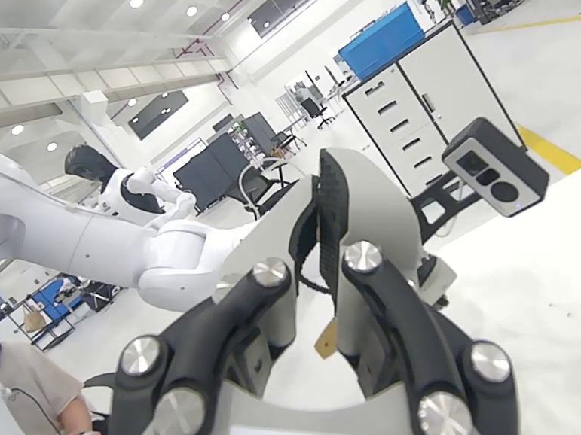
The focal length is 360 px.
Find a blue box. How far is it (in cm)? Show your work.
Position in the image: (380, 44)
Endpoints: (348, 66), (415, 19)
Size in pixels = √((415 − 348)² + (66 − 19)²) = 82 px
Physical size ≈ 41.0 cm
Depth = focal length × physical size ÷ size in pixels = 360 × 41.0 ÷ 82 = 180.0 cm
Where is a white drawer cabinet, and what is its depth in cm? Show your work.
Position in the image: (408, 117)
Endpoints: (378, 148), (487, 81)
Size in pixels = √((487 − 378)² + (148 − 81)²) = 128 px
Physical size ≈ 71.4 cm
Depth = focal length × physical size ÷ size in pixels = 360 × 71.4 ÷ 128 = 200.8 cm
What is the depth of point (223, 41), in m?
6.935
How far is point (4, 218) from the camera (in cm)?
44.6
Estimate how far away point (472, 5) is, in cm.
622.4
